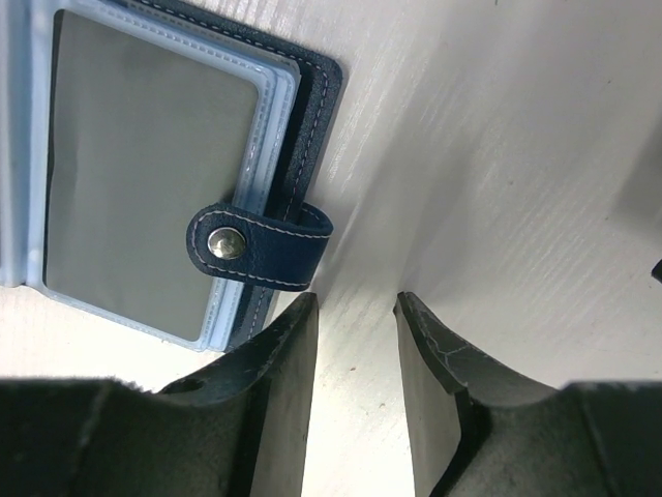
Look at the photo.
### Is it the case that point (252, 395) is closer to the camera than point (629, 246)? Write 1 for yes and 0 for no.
1

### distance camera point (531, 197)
Looks like 5.1 inches.

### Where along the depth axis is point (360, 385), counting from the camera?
The camera is 6.7 inches from point (360, 385).

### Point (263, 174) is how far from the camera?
Roughly 5.0 inches from the viewpoint.

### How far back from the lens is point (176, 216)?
About 5.3 inches from the camera.

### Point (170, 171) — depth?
5.1 inches.

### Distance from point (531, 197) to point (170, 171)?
My estimate is 4.2 inches.

